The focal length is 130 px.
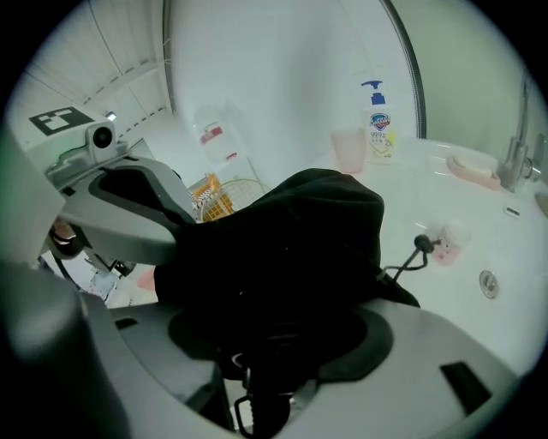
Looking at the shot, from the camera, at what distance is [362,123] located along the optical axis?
237 millimetres

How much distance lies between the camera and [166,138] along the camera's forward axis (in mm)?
2083

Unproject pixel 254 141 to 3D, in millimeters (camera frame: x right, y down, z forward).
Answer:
(-133, -549, 801)

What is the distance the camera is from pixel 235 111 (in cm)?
71.8

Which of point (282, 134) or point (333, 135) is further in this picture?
point (282, 134)

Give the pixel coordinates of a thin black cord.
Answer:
[409, 256]

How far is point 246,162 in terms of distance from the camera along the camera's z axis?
1019 millimetres

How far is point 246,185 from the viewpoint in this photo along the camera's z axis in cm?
109.3

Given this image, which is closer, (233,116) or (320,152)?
(320,152)

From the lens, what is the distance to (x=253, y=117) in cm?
64.3

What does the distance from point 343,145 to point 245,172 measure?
0.94 m

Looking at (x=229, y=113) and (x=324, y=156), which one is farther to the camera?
(x=229, y=113)

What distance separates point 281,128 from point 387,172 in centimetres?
53.0

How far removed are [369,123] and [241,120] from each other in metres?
0.82

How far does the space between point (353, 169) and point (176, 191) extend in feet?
1.10

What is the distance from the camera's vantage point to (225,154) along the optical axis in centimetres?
95.6

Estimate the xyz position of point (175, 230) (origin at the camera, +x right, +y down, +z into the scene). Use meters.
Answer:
(-0.048, 0.004, 0.054)

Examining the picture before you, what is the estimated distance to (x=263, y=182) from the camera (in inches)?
42.71
